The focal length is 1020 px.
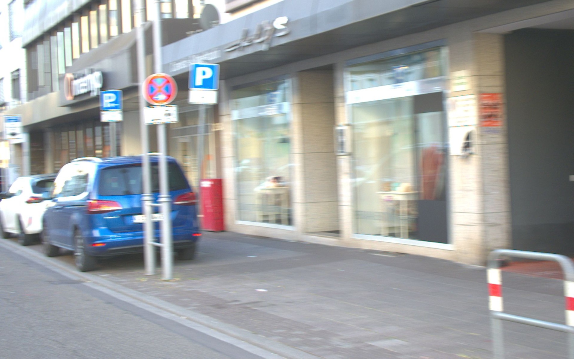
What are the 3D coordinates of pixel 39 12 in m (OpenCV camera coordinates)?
(-10.02, -6.62, 41.71)

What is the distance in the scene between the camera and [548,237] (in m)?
13.2

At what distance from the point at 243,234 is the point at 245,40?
4689 mm

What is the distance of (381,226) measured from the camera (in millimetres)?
16375

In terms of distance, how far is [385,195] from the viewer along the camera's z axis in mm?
16425

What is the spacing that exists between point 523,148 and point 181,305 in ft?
16.1

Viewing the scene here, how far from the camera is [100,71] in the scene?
24.5 metres

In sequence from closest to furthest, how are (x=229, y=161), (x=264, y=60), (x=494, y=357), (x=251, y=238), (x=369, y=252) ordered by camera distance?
(x=494, y=357) < (x=369, y=252) < (x=264, y=60) < (x=251, y=238) < (x=229, y=161)

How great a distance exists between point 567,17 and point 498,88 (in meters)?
1.41

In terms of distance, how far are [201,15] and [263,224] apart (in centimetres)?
605

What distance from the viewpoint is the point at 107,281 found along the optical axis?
47.0 ft

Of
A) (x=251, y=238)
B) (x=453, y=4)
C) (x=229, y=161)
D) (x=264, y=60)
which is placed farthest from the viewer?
(x=229, y=161)

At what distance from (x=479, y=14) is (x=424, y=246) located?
346cm

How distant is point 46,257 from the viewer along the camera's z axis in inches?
712

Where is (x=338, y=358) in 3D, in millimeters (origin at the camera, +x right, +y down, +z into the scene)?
(415, 1413, 7971)

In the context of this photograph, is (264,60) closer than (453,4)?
No

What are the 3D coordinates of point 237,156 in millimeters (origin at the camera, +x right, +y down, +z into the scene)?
(-983, -410, 21199)

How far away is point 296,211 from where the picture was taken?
21.7 metres

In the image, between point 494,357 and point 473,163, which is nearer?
point 494,357

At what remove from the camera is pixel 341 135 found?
1816 cm

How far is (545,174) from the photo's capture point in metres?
13.2

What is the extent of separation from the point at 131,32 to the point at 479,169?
44.4ft

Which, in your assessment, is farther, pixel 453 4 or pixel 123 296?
pixel 123 296
